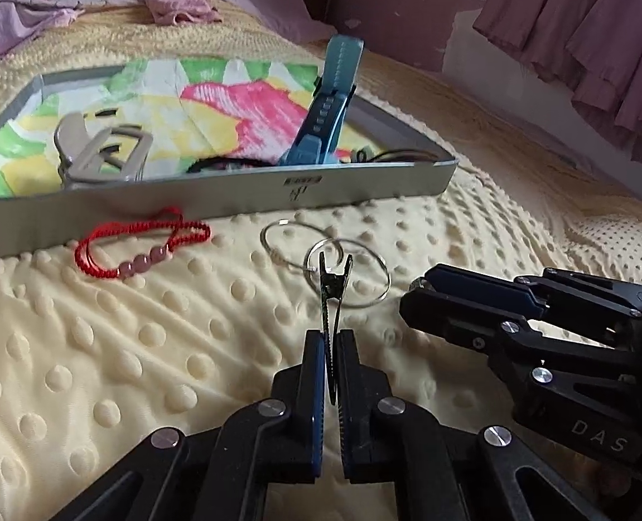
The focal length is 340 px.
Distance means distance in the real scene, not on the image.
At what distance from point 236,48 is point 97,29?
0.45 m

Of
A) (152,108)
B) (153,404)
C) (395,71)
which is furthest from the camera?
(395,71)

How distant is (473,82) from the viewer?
101.3 cm

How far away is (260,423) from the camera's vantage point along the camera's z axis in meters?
0.07

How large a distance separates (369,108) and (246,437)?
1.177 feet

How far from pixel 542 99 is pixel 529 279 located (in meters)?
1.02

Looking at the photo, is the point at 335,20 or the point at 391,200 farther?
the point at 335,20

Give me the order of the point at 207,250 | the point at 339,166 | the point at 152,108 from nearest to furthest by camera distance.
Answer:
1. the point at 207,250
2. the point at 339,166
3. the point at 152,108

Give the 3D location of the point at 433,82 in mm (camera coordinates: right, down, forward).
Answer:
(368, -588, 982)

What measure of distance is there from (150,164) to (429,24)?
4.446ft

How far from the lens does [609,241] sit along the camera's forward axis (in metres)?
0.35

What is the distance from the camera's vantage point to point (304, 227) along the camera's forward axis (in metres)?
0.19

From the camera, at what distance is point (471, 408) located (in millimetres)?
131

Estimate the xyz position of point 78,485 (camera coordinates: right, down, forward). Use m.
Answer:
(-0.077, 0.072, 0.070)

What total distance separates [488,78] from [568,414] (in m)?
1.22

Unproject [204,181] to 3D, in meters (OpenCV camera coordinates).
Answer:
(-0.055, -0.037, 0.152)

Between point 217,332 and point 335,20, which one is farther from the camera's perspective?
point 335,20

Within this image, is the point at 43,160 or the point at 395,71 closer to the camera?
the point at 43,160

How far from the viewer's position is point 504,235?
0.25 m

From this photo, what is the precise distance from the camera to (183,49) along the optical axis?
536mm

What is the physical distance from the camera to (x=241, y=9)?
38.52 inches

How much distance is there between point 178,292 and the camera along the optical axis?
13.3 cm

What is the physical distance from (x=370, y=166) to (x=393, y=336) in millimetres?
109
